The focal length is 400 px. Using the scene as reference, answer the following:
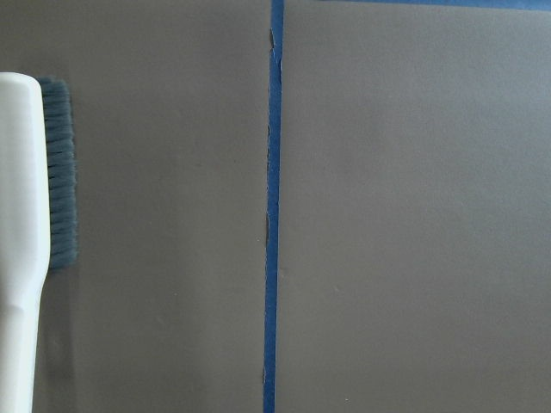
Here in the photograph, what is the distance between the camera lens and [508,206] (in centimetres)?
34.3

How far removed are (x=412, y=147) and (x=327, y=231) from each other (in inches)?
3.94

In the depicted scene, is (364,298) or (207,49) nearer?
(207,49)

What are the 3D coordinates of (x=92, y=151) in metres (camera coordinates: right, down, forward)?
(-0.149, -0.044, 0.322)

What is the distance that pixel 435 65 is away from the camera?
328mm

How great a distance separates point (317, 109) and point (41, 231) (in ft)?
0.736

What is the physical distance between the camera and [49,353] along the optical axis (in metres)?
0.338

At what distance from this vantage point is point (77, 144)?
32.1 centimetres

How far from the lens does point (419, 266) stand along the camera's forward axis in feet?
1.131

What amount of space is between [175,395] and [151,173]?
0.194 metres

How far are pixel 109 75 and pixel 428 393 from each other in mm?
385

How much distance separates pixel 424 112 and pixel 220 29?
17.9 cm

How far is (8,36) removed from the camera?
0.310m

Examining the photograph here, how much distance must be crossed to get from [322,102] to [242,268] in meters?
0.153

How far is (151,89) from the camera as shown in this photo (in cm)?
31.9

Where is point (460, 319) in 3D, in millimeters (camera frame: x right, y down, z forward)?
(162, 101, 351)

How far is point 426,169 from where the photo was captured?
336mm

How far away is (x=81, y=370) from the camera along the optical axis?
34.0 centimetres

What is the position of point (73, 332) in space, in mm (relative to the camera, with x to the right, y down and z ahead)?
(-172, 108, 337)

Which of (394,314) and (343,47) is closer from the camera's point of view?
(343,47)

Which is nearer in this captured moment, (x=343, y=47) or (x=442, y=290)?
(x=343, y=47)
